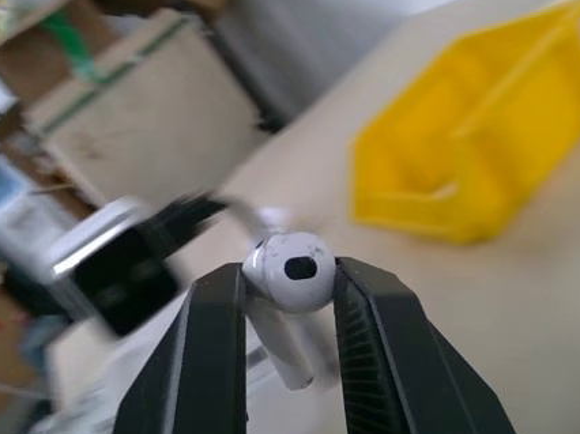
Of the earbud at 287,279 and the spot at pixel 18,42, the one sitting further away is the spot at pixel 18,42.
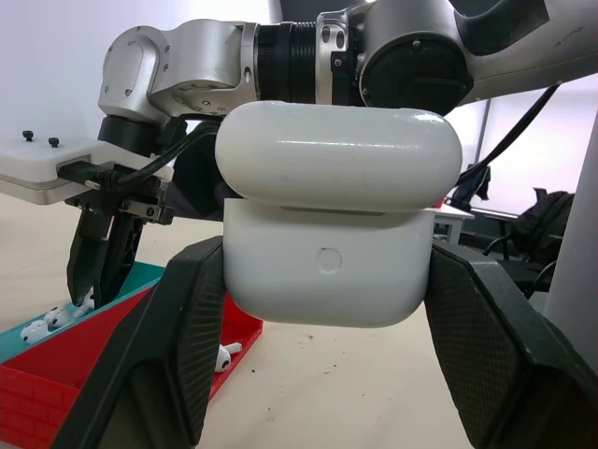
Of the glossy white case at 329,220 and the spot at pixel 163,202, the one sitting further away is the spot at pixel 163,202.
